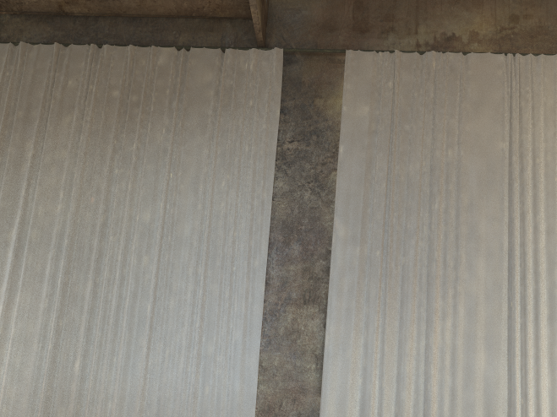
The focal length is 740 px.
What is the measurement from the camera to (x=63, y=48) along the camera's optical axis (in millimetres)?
12811

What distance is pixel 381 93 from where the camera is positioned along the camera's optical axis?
11.9 meters

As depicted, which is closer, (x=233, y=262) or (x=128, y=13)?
(x=233, y=262)

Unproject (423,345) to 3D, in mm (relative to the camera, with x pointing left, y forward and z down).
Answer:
(-2021, 10106, 1885)

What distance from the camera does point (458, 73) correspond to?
39.0 feet

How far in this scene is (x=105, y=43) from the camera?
12948mm

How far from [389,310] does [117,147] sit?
4.90 metres

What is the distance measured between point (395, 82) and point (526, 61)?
2.04 m

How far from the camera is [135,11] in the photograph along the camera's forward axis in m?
13.0

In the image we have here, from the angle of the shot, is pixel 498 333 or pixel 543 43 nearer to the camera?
pixel 498 333

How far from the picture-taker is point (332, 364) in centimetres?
1007

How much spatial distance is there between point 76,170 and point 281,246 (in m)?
3.35

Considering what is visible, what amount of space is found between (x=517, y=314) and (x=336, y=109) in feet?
14.0

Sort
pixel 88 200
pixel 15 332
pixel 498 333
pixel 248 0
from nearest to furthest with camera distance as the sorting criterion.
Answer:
1. pixel 498 333
2. pixel 15 332
3. pixel 88 200
4. pixel 248 0

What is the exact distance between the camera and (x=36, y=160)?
12.0 metres

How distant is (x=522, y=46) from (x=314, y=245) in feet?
15.3

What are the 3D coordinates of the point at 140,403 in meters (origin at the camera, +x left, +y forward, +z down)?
(1.90, 10.03, 2.65)

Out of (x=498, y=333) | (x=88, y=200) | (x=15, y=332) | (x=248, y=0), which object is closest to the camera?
(x=498, y=333)

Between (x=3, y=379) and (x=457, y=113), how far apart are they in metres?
7.71

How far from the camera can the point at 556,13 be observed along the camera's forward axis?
12390mm

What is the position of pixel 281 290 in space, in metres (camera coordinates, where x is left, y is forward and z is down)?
(-0.03, 10.80, 1.19)

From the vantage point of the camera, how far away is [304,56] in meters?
12.5

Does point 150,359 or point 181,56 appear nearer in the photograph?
point 150,359
